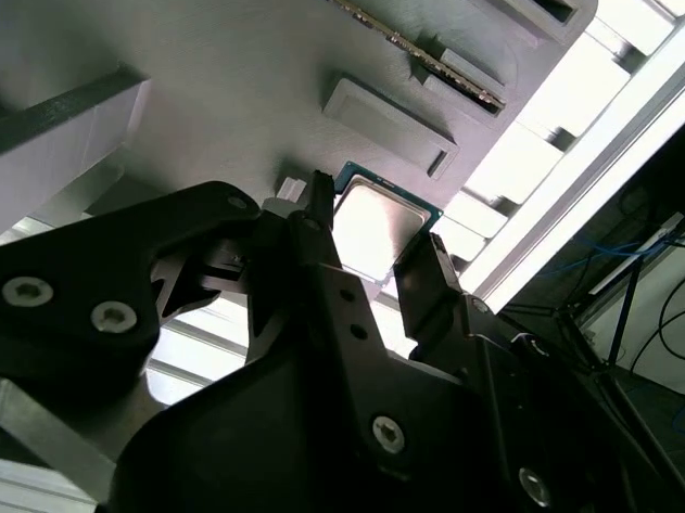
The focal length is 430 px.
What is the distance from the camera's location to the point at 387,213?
5.70 inches

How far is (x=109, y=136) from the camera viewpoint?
0.548 ft

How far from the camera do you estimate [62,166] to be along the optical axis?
0.14 metres

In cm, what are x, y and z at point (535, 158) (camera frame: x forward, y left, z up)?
(20.3, -9.2, 4.6)

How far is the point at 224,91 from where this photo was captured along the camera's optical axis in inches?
7.03

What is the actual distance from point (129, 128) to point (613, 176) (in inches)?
8.91

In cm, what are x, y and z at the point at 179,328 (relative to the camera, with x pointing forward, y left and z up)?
(26.4, 10.0, -4.4)

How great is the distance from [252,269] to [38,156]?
0.232 ft

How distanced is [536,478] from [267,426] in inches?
1.69

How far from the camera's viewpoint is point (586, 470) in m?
0.08

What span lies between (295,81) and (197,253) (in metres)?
0.10

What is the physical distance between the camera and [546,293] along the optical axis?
4.332 feet

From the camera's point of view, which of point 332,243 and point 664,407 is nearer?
point 332,243

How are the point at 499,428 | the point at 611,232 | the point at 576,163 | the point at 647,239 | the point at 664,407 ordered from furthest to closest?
the point at 664,407, the point at 611,232, the point at 647,239, the point at 576,163, the point at 499,428

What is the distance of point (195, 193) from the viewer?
4.09 inches

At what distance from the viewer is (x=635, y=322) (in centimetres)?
120.8

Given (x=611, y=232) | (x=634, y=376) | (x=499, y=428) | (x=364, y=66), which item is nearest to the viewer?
(x=499, y=428)

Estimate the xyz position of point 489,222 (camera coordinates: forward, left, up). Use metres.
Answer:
(0.222, -0.076, 0.018)

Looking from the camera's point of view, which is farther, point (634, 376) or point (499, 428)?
point (634, 376)

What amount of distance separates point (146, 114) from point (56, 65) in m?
0.04

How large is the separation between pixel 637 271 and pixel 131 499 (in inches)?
49.00

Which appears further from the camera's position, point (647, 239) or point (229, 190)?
point (647, 239)

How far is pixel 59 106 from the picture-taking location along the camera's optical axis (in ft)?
0.43
